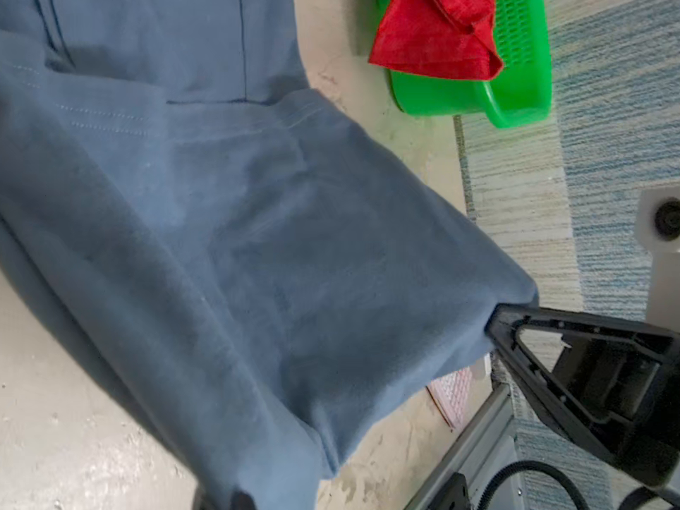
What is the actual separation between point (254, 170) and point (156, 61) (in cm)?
8.2

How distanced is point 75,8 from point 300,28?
217 mm

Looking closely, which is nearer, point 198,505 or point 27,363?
point 198,505

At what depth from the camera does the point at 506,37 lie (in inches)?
25.89

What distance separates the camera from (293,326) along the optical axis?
24.0 cm

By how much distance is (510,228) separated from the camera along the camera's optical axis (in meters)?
0.711

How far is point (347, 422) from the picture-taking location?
0.217 metres

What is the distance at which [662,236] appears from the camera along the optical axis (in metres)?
0.308

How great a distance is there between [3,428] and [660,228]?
350mm

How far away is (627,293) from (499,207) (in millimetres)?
168

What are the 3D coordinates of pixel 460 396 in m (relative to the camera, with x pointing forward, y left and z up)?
(0.583, -0.126, -0.148)

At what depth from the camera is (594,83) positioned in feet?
2.100

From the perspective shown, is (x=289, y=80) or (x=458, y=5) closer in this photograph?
(x=289, y=80)

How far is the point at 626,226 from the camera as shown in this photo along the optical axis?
0.654 metres

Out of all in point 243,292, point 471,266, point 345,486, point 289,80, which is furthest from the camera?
point 345,486

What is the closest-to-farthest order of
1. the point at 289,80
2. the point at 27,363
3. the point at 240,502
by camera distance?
the point at 240,502 → the point at 27,363 → the point at 289,80

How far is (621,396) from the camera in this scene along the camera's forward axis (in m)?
0.279

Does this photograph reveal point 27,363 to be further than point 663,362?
No

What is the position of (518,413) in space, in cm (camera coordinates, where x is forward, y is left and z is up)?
(75.2, -23.8, -20.8)

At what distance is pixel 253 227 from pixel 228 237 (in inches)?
0.65

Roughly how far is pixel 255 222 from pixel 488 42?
0.899 ft

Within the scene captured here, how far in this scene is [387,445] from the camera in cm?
45.9

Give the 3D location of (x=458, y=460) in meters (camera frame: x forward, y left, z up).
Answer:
(0.589, -0.125, -0.219)
